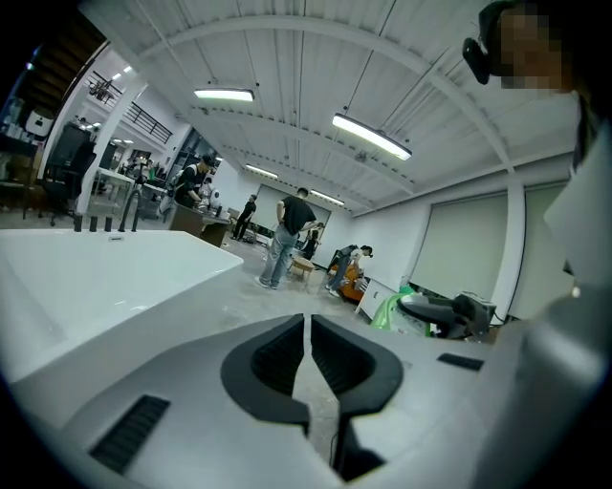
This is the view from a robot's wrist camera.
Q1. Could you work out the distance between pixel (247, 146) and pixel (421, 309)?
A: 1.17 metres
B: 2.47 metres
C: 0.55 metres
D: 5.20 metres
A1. D: 5.20 metres

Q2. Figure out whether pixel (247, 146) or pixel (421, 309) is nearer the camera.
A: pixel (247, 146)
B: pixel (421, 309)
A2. B: pixel (421, 309)

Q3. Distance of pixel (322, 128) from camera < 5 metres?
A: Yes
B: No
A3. A: Yes

